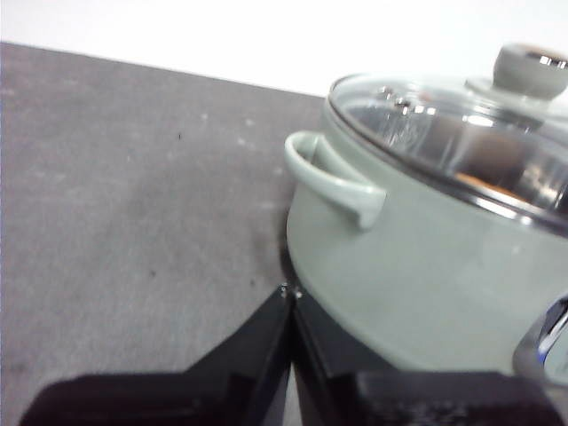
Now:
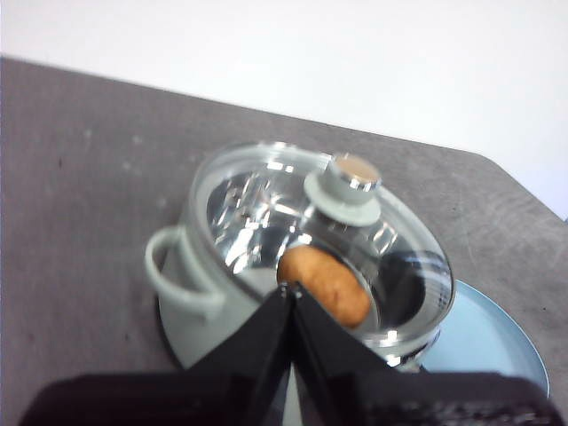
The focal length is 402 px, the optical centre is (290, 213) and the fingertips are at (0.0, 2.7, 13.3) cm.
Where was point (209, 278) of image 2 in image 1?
[364, 172]
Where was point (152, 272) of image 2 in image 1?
[294, 158]
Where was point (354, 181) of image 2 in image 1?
[545, 57]
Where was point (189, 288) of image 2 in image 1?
[342, 177]
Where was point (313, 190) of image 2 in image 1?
[481, 85]
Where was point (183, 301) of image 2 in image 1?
[337, 185]
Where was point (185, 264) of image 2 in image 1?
[331, 163]
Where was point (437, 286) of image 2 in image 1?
out of view
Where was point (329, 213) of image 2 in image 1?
[508, 107]
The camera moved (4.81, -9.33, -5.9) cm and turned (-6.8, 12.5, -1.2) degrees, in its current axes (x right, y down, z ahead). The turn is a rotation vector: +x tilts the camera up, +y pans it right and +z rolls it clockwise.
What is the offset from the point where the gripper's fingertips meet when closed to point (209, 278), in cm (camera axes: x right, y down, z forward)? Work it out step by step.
Same point in image 1: (364, 172)
Lens distortion: small
Corrected for the turn = (364, 172) rotated by (6.8, -12.5, 1.2) degrees = (277, 125)
Disparity in y = 125 - 278 = -153 px
Pixels from centre = 125 - 213 = -88 px
Depth = (focal length * move down - pixels from centre * move ahead) / disparity = (402 * (-9.33) - (-88) * (-5.9)) / (-153) = (-3750.66 - 519.2) / (-153) = -4269.86 / (-153) = 27.9 cm
Right of the camera = (x - centre x) * depth / focal length = (209 - 290) * 27.9 / 402 = -5.6 cm
Down from the camera = (y - centre y) * depth / focal length = (278 - 213) * 27.9 / 402 = 4.5 cm
Offset = (right, down, depth) - fingertips = (-5.6, 4.5, 27.9) - (0.0, 2.7, 13.3) = (-5.6, 1.8, 14.6) cm
Would the fingertips close on that exact spot? no
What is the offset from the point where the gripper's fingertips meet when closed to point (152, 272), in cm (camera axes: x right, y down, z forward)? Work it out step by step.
Same point in image 1: (294, 158)
Lens distortion: small
Corrected for the turn = (294, 158) rotated by (6.8, -12.5, 1.2) degrees = (206, 106)
Disparity in y = 106 - 272 = -166 px
Pixels from centre = 106 - 213 = -107 px
Depth = (focal length * move down - pixels from centre * move ahead) / disparity = (402 * (-9.33) - (-107) * (-5.9)) / (-166) = (-3750.66 - 631.3) / (-166) = -4381.96 / (-166) = 26.4 cm
Right of the camera = (x - centre x) * depth / focal length = (152 - 290) * 26.4 / 402 = -9.1 cm
Down from the camera = (y - centre y) * depth / focal length = (272 - 213) * 26.4 / 402 = 3.9 cm
Offset = (right, down, depth) - fingertips = (-9.1, 3.9, 26.4) - (0.0, 2.7, 13.3) = (-9.1, 1.2, 13.1) cm
Would the fingertips close on that exact spot? no
